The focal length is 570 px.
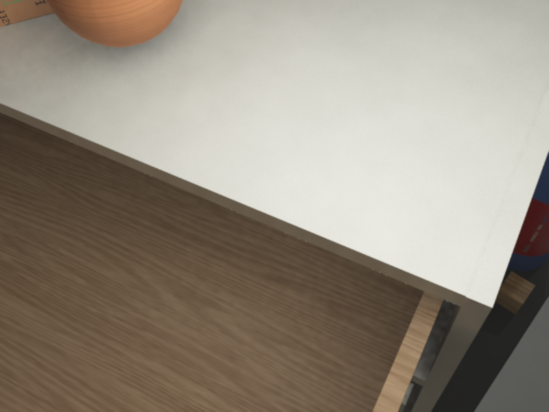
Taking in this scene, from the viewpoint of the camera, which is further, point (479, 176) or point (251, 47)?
point (251, 47)

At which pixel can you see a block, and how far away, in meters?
(514, 292), 0.701 meters

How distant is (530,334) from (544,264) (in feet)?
2.431

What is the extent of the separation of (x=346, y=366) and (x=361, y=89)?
13.6cm

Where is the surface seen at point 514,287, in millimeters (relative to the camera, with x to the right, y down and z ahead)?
(298, 101, 705)

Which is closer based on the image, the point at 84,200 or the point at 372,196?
the point at 372,196

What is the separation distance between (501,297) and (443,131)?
1.777 ft

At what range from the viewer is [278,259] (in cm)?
32.1

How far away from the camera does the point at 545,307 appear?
143.3 centimetres

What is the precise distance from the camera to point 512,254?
726 mm

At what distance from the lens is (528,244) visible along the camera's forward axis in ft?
2.285

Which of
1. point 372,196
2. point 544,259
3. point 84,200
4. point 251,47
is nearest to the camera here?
point 372,196

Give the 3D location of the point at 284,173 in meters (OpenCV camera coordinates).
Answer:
(0.004, -0.013, 0.233)

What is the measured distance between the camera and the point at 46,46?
29.0 centimetres

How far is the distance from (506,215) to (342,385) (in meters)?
0.120

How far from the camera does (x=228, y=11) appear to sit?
0.294 meters

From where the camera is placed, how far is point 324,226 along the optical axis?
0.714 ft

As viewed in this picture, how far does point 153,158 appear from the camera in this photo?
243mm
